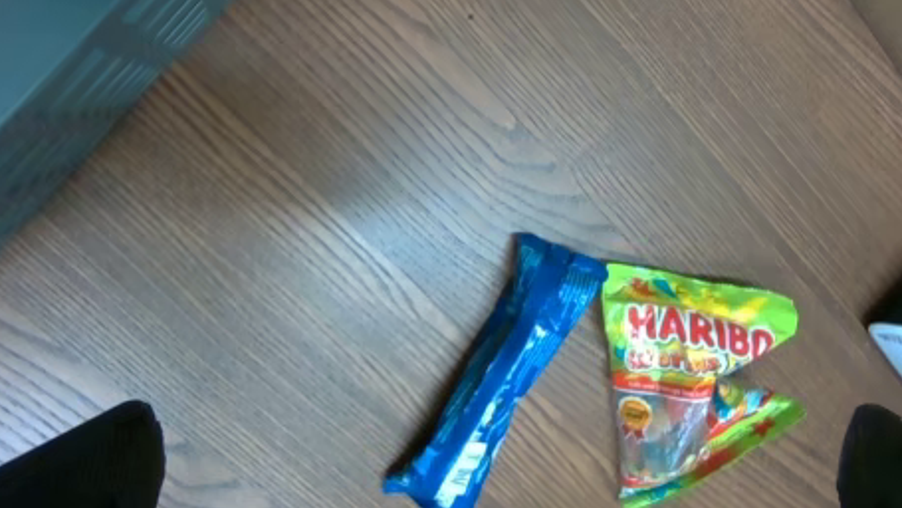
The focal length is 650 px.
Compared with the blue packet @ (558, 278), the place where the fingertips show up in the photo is lower.
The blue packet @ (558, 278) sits 29.6 cm from the gripper's fingertips.
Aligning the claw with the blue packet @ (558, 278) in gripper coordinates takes 3.9 cm right and 13.5 cm down.
